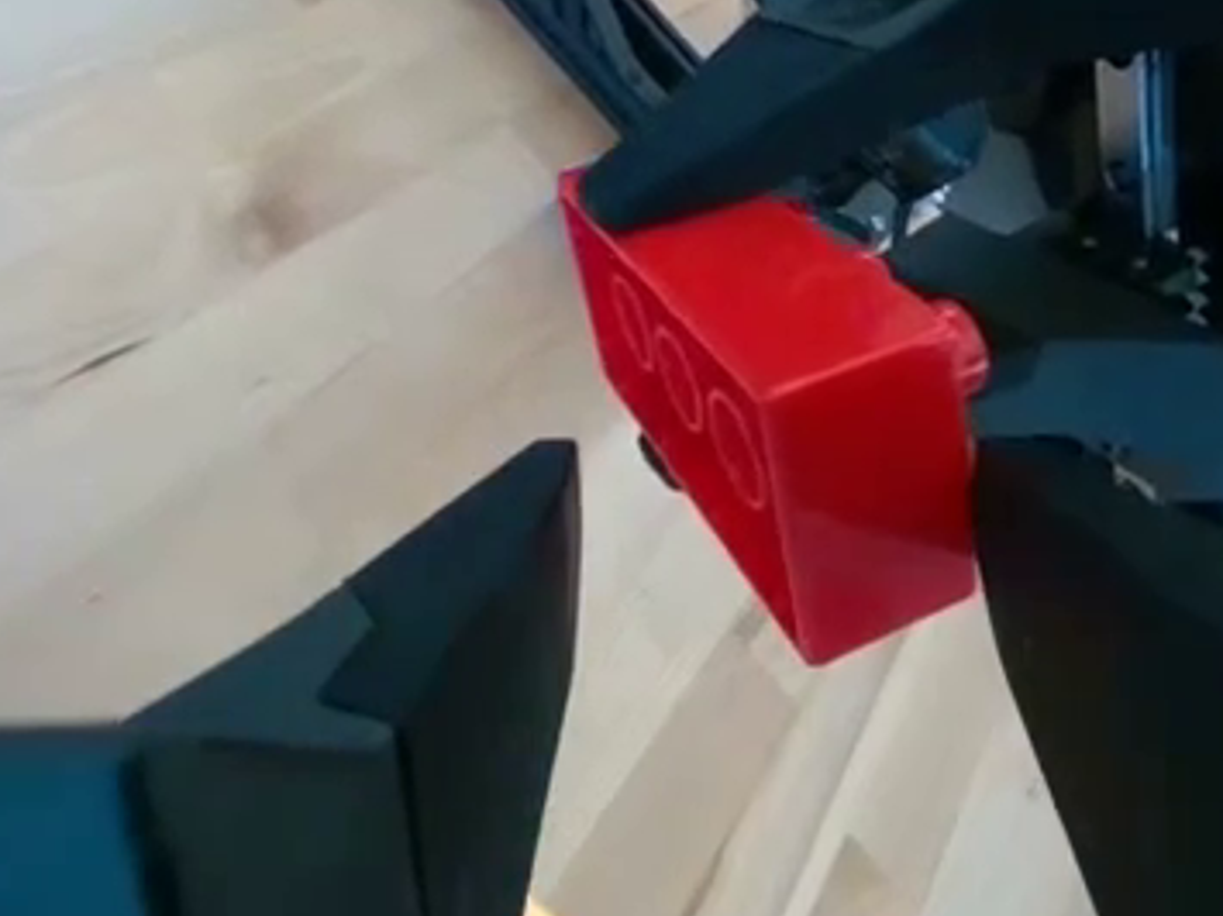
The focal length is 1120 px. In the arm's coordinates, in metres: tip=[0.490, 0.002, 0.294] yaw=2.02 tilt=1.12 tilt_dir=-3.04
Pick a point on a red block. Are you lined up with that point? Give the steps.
Red block: at (794, 377)
Spot straight below the gripper: (771, 510)
Error right in the image ~ -0.007 m (measured in the arm's xy plane; from this camera angle, the point appears right of the landing spot)
Error up in the image ~ 0.007 m
Image right, in the arm's axes = (cos(yaw), sin(yaw)) = (cos(2.02), sin(2.02)) = (-0.434, 0.901)
Image up, in the arm's axes = (-sin(yaw), cos(yaw)) = (-0.901, -0.434)
Move = error right * image right + error up * image up = -0.007 * (-0.434, 0.901) + 0.007 * (-0.901, -0.434) = (-0.003, -0.009) m
Goal = tip + move = (0.490, 0.002) + (-0.003, -0.009) = (0.487, -0.007) m
Length of the move = sqrt((-0.003)**2 + (-0.009)**2) = 0.009 m
Lined up (within 0.02 m)? 0.009 < 0.02, so yes
